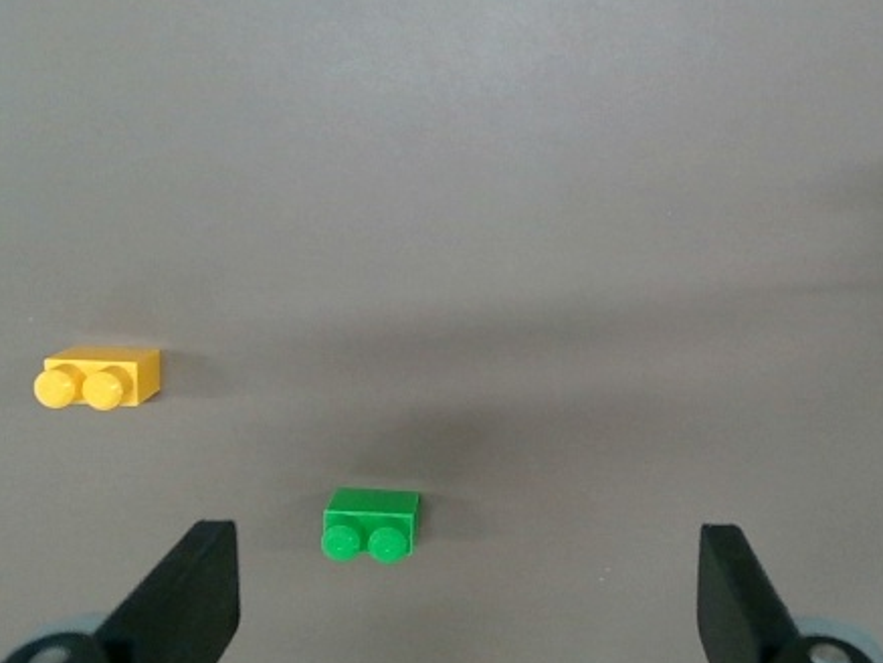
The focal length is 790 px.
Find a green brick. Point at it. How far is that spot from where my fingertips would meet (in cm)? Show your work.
Where the fingertips would meet: at (472, 541), depth: about 16.4 cm
Green brick: at (364, 520), depth: about 54.4 cm
Forward = object depth - fingertip depth = 54.4 - 16.4 = 38.0 cm
Right of the fingertips: about -9.9 cm
Down from the fingertips: about 12.9 cm
Total distance = sqrt(forward^2 + right^2 + down^2) = sqrt(38.0^2 + (-9.9)^2 + 12.9^2) = 41.3 cm
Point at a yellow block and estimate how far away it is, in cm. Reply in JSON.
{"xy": [108, 379], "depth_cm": 51.6}
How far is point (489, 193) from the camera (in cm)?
55.8
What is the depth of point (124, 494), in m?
0.578
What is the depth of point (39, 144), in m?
0.543
